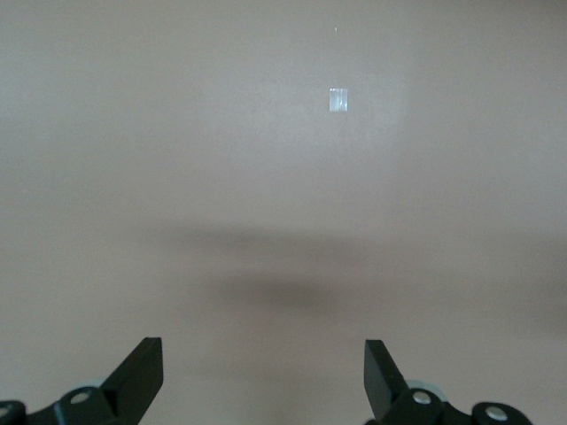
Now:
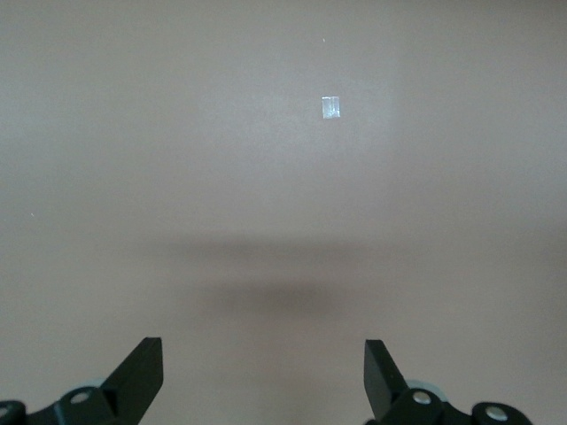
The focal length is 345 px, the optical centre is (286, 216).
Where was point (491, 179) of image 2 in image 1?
[499, 185]
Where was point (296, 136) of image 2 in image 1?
[300, 128]
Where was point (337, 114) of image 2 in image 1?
[344, 107]
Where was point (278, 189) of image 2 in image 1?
[278, 181]
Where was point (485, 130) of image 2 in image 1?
[497, 134]
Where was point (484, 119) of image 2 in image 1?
[496, 123]
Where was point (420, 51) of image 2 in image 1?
[435, 47]
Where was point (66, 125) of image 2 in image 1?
[65, 101]
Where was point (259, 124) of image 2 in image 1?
[263, 112]
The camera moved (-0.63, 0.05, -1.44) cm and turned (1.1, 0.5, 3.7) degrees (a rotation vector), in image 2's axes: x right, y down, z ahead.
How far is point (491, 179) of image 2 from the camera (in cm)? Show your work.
Same point in image 1: (499, 185)
Lens distortion: small
With the camera's turn undone = (499, 185) rotated by (-1.1, -0.5, -3.7) degrees = (492, 178)
Shift in x = 492 - 491 = 1 px, too small to triangulate
Estimated depth ≈ 50.8 cm
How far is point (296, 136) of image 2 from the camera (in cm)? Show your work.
Same point in image 1: (300, 128)
Lens distortion: small
With the camera's turn undone = (300, 128) rotated by (-1.1, -0.5, -3.7) degrees = (291, 134)
Shift in x = 291 - 296 = -5 px, too small to triangulate
Estimated depth ≈ 50.2 cm
